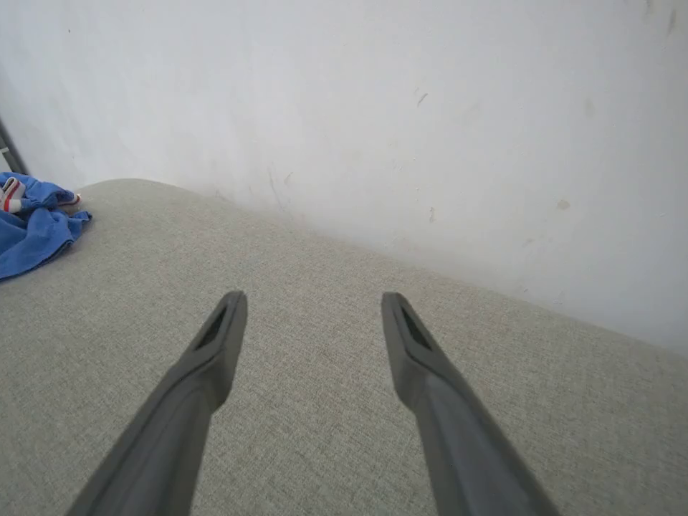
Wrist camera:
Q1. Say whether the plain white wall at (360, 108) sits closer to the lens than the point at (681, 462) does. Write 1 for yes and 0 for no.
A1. 0

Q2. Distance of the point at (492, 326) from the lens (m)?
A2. It's 0.260m away.

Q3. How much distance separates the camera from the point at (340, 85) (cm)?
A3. Looks like 40.2cm.

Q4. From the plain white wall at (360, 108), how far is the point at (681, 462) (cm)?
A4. ~38.1cm

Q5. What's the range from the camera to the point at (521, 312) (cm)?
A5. About 27.5cm.

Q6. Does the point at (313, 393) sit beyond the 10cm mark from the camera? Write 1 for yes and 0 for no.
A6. 1

